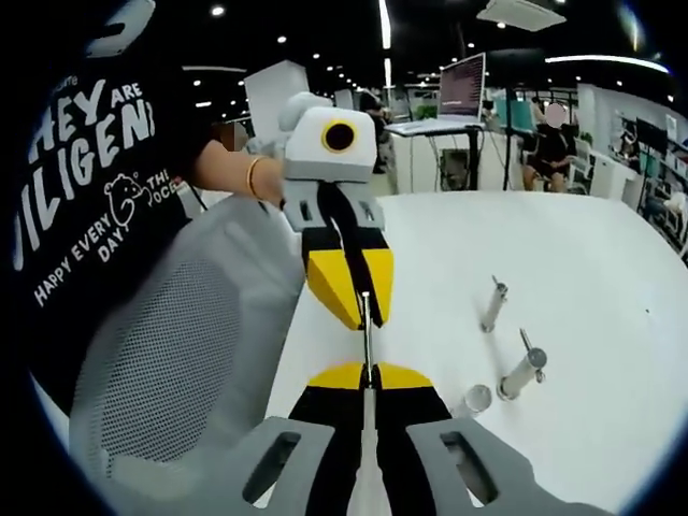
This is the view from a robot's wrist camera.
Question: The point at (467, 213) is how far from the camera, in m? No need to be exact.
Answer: Depth: 0.44m.

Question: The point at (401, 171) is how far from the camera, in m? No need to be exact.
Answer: Depth: 1.96m.

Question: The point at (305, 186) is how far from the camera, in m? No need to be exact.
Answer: Depth: 0.17m.

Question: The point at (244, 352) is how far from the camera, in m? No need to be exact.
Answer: Depth: 0.26m.

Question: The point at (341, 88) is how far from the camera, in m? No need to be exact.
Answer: Depth: 3.98m.

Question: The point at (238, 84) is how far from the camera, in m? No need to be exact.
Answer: Depth: 2.93m.

